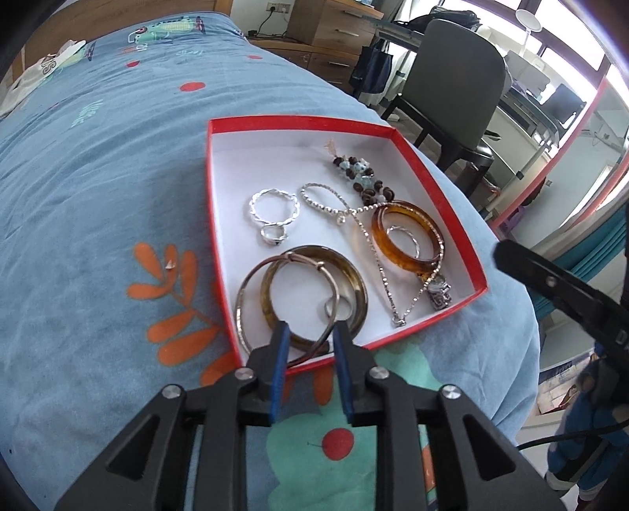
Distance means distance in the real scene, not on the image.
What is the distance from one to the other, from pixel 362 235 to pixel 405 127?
1923 mm

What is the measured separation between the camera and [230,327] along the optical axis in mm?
111

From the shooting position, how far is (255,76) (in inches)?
13.66

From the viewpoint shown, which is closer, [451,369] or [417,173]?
[451,369]

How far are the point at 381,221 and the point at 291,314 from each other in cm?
10.8

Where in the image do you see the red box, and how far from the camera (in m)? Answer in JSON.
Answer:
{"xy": [440, 204], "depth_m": 0.208}

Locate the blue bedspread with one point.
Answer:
[98, 189]

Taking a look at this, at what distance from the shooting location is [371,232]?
0.203 meters

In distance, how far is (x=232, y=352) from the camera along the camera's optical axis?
132 mm

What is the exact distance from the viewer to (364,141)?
24.4 centimetres

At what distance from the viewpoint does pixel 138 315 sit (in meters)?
0.121

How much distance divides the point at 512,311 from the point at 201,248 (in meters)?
0.318

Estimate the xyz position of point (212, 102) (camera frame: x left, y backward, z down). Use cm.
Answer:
(13.5, -25.6, -22.2)

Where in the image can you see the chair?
[452, 75]

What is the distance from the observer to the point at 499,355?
6.59 inches

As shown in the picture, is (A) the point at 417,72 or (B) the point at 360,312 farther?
(A) the point at 417,72

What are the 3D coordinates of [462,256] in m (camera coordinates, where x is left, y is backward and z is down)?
(-0.141, -0.194, -0.008)

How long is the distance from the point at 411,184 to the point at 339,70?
5.514 feet

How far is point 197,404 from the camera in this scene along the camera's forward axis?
0.065 meters

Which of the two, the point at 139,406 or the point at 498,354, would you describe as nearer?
the point at 139,406
